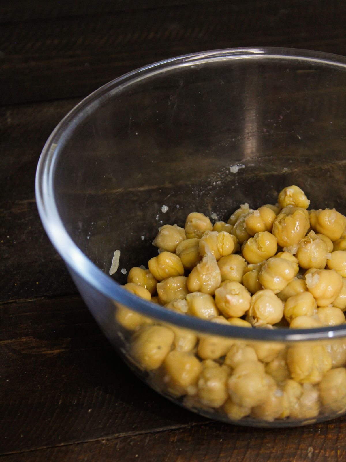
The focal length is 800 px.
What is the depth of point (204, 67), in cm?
30.4
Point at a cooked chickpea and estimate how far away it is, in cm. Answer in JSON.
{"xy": [152, 346], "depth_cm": 23.6}
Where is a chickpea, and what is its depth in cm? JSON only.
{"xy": [308, 362], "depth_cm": 22.8}
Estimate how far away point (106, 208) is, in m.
0.30
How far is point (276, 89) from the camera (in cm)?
31.3
